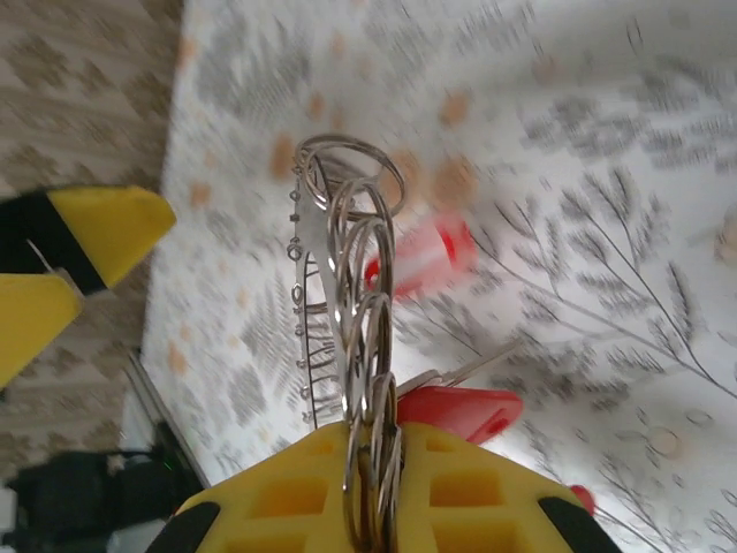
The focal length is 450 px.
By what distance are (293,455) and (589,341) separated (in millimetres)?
131

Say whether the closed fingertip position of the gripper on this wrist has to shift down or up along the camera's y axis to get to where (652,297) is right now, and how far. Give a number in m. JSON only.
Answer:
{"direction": "up", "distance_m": 0.028}

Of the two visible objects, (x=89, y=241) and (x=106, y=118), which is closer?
(x=89, y=241)

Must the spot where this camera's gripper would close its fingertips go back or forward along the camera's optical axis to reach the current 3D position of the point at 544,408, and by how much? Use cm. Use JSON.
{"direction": "forward", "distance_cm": 8.5}

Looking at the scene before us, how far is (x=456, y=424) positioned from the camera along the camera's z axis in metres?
0.113

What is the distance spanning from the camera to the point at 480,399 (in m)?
0.117

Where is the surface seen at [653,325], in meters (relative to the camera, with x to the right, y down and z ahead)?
(0.095, 0.017, 0.150)

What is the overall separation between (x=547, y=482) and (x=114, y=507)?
50.3 cm

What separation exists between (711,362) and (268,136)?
346mm

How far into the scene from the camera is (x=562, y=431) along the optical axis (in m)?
0.172

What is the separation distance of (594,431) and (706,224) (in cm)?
8.0

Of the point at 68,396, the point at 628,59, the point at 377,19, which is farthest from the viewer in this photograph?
the point at 68,396

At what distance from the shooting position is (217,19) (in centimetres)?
50.9

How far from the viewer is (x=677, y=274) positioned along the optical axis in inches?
5.72

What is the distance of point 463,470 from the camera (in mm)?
71

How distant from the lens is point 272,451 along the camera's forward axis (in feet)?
1.142

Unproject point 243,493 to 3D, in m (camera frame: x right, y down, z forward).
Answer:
(-0.019, 0.032, 0.065)

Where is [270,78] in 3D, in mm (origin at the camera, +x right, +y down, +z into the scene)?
(-89, -172, 391)

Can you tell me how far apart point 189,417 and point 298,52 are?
0.393 metres

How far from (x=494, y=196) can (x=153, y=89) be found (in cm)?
66.4

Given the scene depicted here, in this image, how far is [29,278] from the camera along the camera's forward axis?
14.2 centimetres

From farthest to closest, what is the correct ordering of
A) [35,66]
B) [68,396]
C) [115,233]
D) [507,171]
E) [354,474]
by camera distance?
[68,396], [35,66], [115,233], [507,171], [354,474]

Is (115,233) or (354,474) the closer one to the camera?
(354,474)

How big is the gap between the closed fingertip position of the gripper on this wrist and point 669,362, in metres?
0.110

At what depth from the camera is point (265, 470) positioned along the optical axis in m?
0.071

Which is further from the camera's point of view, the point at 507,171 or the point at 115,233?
the point at 115,233

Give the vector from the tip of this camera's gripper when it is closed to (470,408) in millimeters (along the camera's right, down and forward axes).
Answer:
(24, -2, 22)
